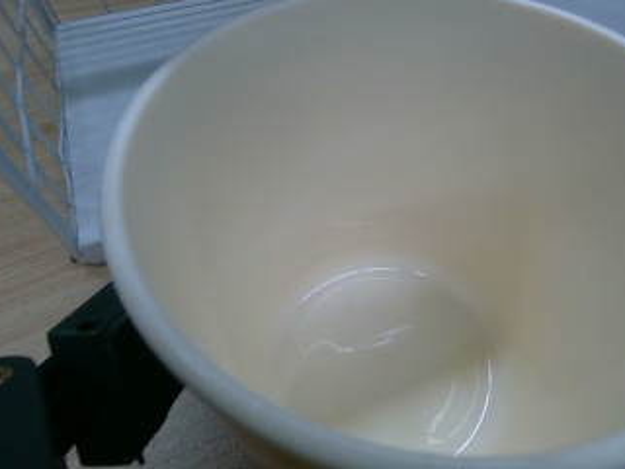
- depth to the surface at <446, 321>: 116 millimeters
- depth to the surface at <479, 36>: 88 millimeters
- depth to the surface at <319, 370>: 110 millimeters
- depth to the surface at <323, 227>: 119 millimeters
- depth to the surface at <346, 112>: 100 millimeters
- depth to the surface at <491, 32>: 87 millimeters
